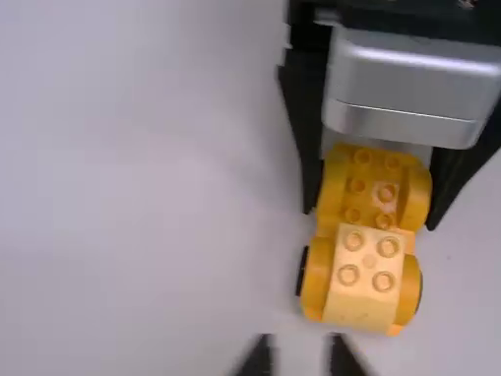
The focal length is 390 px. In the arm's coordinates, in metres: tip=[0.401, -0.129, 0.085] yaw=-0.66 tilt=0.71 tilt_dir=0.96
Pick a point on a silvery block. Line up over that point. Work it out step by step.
Silvery block: at (417, 85)
Spot straight below the gripper: (309, 333)
Offset right in the picture ≈ 0.031 m
Offset up in the picture ≈ 0.067 m
Picture right, in the arm's axes = (cos(yaw), sin(yaw)) = (cos(-0.66), sin(-0.66)) = (0.790, -0.613)
Picture up, in the arm's axes = (-sin(yaw), cos(yaw)) = (0.613, 0.790)
Move = offset right * picture right + offset up * picture up = 0.031 * (0.790, -0.613) + 0.067 * (0.613, 0.790) = (0.066, 0.034) m
Goal = tip + move = (0.401, -0.129) + (0.066, 0.034) = (0.467, -0.095) m
Distance to move = sqrt(0.066^2 + 0.034^2) = 0.074 m
Lined up before the move (within 0.02 m)? 0.074 >= 0.02, so no
